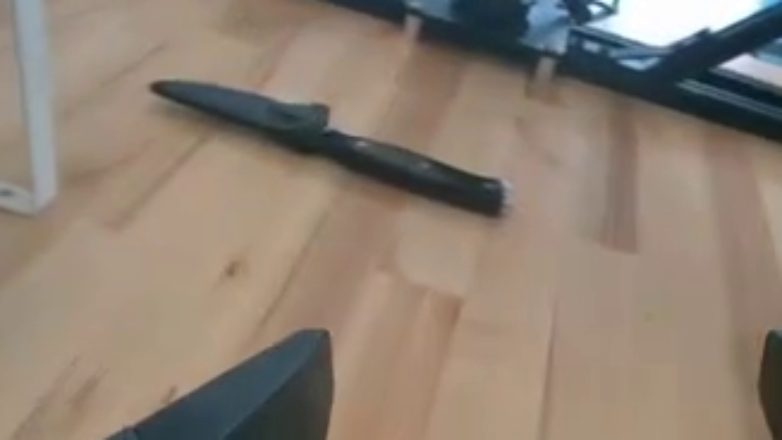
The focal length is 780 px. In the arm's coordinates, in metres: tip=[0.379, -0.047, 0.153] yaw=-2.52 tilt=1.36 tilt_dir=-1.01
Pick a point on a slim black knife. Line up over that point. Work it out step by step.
Slim black knife: pixel (290, 123)
Spot straight below the gripper: below the image
Gap right in the image ≈ -0.091 m
Gap up in the image ≈ 0.311 m
Image right, in the arm's axes = (cos(yaw), sin(yaw)) = (cos(-2.52), sin(-2.52)) = (-0.813, -0.582)
Image up, in the arm's axes = (-sin(yaw), cos(yaw)) = (0.582, -0.813)
Move = gap right × image right + gap up × image up = -0.091 × (-0.813, -0.582) + 0.311 × (0.582, -0.813) = (0.255, -0.200) m
Goal = tip + move = (0.379, -0.047) + (0.255, -0.200) = (0.634, -0.247) m
Distance to move = √(0.255² + (-0.200)²) = 0.324 m
Already lined up (within 0.02 m)? 0.324 ≥ 0.02, so no
